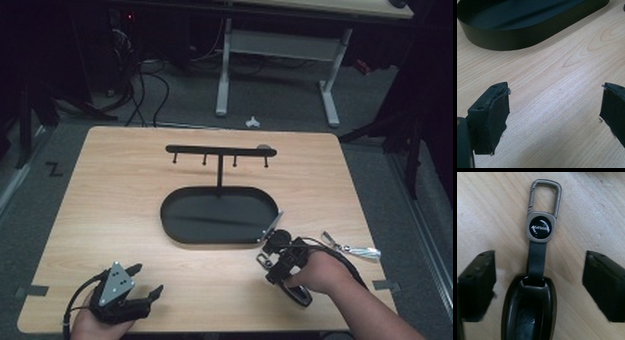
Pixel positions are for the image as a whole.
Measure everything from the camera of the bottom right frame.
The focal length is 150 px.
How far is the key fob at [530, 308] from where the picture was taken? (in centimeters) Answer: 10.9 cm
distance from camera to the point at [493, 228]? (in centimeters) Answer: 11.1 cm
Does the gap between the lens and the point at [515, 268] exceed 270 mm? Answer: no
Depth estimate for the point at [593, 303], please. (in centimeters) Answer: 13.2 cm
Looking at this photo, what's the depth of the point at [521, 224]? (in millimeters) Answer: 113 mm
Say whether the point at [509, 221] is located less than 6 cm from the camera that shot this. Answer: no
